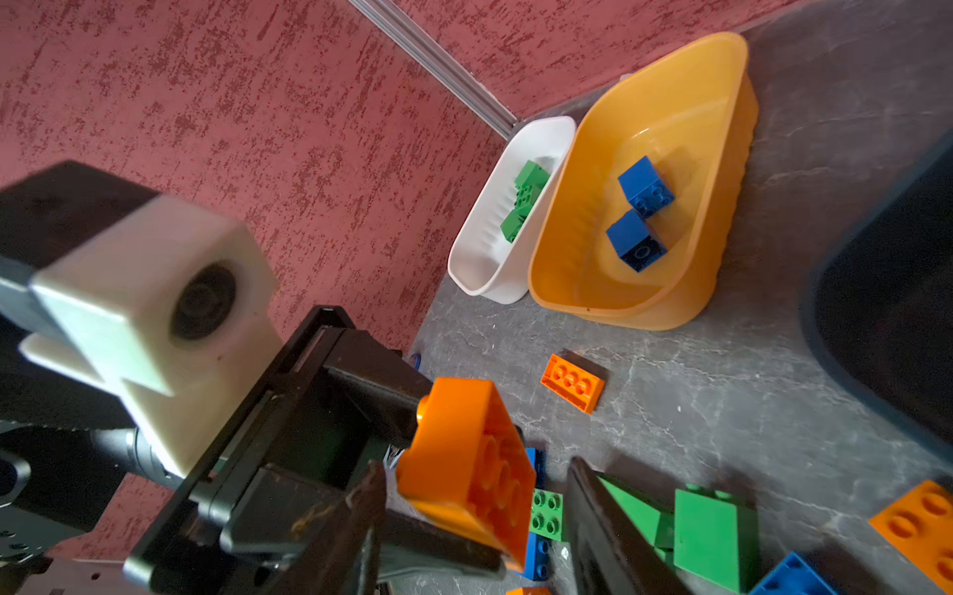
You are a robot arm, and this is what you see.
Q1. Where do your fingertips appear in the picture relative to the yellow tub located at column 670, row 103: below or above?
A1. below

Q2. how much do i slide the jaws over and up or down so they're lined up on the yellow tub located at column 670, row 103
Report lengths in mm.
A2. right by 210; up by 92

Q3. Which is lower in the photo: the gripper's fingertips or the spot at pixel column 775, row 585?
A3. the spot at pixel column 775, row 585

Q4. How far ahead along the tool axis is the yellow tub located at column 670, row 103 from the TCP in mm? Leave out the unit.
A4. 324

